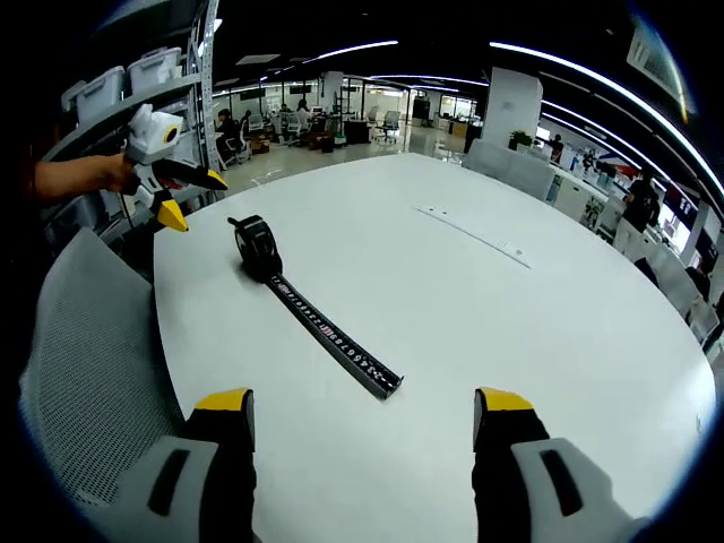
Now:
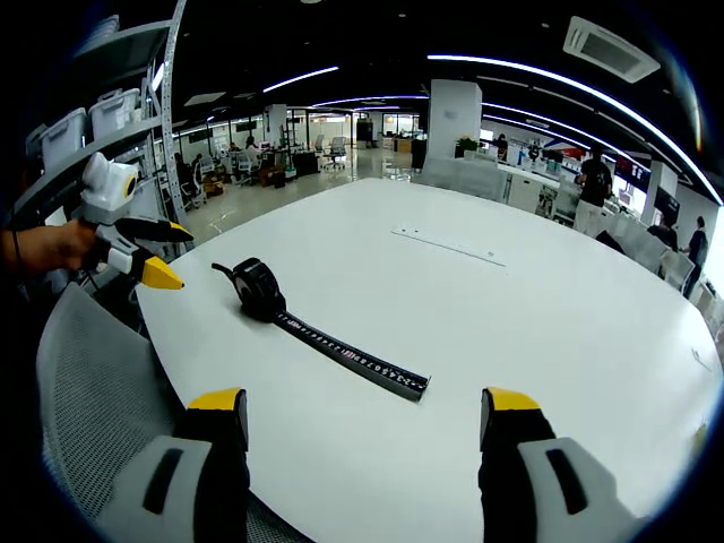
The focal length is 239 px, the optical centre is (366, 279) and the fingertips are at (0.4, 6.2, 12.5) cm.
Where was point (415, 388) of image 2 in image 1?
[384, 385]
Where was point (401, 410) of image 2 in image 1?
[362, 404]
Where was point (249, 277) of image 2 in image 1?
[246, 234]
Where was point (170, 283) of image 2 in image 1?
[176, 225]
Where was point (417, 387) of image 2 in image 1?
[387, 384]
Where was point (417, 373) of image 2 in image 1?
[391, 369]
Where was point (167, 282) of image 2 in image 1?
[174, 224]
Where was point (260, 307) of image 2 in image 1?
[257, 266]
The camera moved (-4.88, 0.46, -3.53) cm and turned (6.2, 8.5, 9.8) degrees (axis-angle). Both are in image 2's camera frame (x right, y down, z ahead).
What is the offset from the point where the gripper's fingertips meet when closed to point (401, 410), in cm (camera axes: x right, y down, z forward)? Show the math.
Match in image 1: (362, 404)
Lens distortion: large, but it mostly cancels out here
Without the rotation = (362, 404) rotated by (-6.2, -8.5, -9.8) degrees = (350, 442)
Parallax in x = 350 - 401 = -51 px
Pixels from centre = 350 - 366 = -16 px
Depth = (focal length * move right - pixels from centre * move ahead) / parallax = (239 * (-4.88) - (-16) * (-3.53)) / (-51) = (-1166.32 - 56.48) / (-51) = -1222.8 / (-51) = 24.0 cm
Right of the camera ~ 3.9 cm
Down from the camera ~ 14.8 cm
From the fingertips = (right, down, depth) - fingertips = (3.9, 14.8, 24.0) - (0.4, 6.2, 12.5) = (3.5, 8.6, 11.5) cm
Between the fingers? no
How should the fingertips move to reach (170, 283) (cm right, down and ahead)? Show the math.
Match in image 1: (176, 225)
Lens distortion: too large to triangulate
Depth ~ 18.4 cm
Right of the camera ~ -20.1 cm
Down from the camera ~ 0.4 cm
From the fingertips = (right, down, depth) - fingertips = (-20.1, 0.4, 18.4) - (0.4, 6.2, 12.5) = (-20.5, -5.8, 5.9) cm
Between the fingers? no
